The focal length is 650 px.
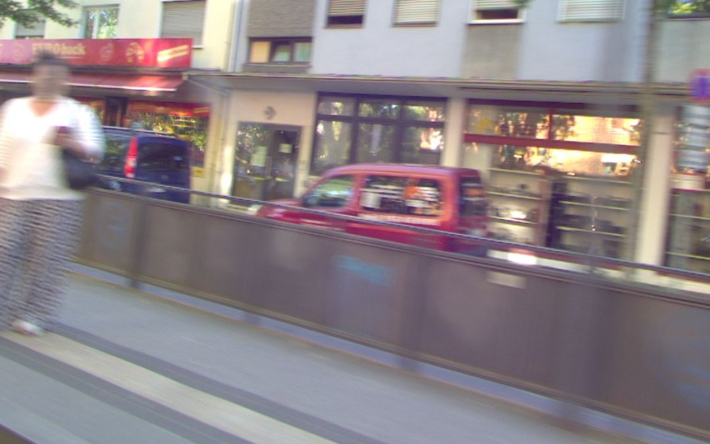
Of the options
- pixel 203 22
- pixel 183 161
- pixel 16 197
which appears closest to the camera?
pixel 16 197

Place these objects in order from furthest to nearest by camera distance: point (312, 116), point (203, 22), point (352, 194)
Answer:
point (203, 22), point (312, 116), point (352, 194)

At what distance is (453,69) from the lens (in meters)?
14.2

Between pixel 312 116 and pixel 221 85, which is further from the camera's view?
pixel 221 85

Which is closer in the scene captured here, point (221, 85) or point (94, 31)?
point (221, 85)

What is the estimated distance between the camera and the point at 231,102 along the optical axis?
17.9m

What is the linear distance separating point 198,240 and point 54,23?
16.6 meters

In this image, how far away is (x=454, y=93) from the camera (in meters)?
13.6

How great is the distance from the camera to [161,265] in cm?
578

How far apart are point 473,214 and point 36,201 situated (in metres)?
6.58

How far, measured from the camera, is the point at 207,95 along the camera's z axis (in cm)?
1834

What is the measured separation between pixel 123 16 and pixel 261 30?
19.2 ft

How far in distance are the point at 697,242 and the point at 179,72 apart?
1304 centimetres

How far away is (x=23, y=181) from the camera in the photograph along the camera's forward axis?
12.9 ft

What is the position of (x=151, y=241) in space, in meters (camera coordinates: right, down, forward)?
(-1.81, 0.17, 5.83)

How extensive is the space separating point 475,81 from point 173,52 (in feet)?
31.3

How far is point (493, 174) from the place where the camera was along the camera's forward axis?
47.3 feet

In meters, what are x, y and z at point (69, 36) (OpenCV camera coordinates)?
(-9.68, -6.05, 21.89)

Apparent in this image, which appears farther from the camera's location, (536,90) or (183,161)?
(183,161)

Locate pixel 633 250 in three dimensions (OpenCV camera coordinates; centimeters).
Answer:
(363, 35, 837)

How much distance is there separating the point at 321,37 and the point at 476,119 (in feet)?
15.3

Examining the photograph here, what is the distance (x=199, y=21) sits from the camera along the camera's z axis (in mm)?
18730

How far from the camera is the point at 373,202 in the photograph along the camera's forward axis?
9591 mm
